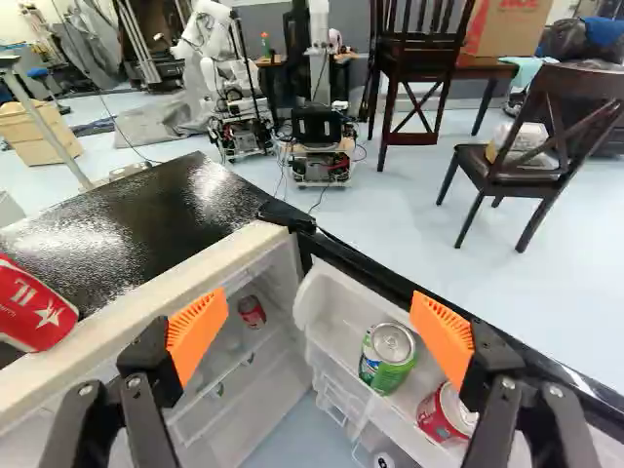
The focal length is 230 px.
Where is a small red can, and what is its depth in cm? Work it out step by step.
Position in the image: (251, 312)
Edge pixels: (241, 317), (262, 307)
Size in pixels = √((262 − 241)² + (317 − 307)²) = 23 px
Physical size ≈ 5.9 cm
Distance from the camera = focal length × physical size ÷ size in pixels = 230 × 5.9 ÷ 23 = 59.0 cm
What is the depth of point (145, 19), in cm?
358.7
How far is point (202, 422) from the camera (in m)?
0.614
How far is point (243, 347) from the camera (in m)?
0.643
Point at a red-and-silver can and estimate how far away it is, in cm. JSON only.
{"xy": [448, 413], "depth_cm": 24.4}
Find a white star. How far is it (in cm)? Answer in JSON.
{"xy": [54, 315], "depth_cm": 24.4}
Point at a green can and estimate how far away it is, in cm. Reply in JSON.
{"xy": [387, 359], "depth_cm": 26.6}
